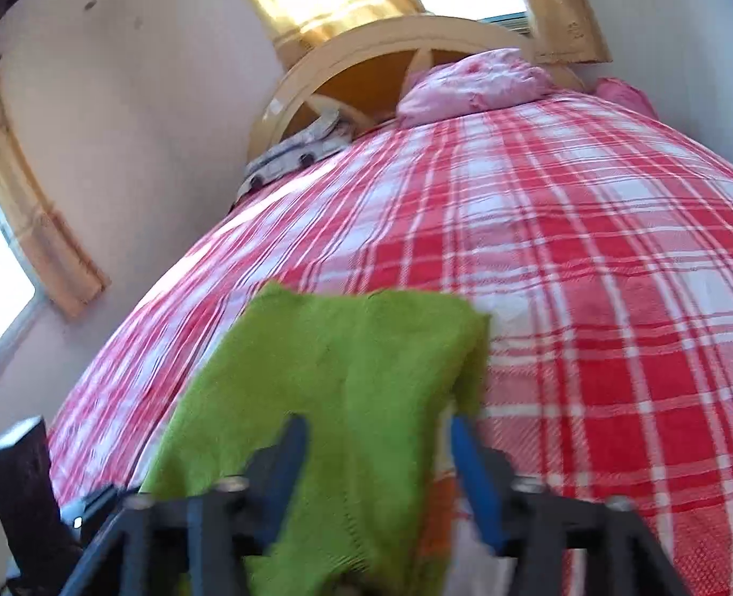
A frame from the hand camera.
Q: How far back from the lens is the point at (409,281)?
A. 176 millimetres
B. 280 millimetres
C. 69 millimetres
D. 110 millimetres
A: B. 280 millimetres
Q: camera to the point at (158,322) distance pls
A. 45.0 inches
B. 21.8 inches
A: B. 21.8 inches
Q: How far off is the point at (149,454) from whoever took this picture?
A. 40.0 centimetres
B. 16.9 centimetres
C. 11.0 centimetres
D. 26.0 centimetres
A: D. 26.0 centimetres
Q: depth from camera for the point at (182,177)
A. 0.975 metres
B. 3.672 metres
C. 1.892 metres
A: C. 1.892 metres
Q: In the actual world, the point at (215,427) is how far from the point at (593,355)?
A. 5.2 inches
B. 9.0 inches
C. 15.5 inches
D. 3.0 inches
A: B. 9.0 inches
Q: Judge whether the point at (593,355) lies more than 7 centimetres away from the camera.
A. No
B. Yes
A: B. Yes
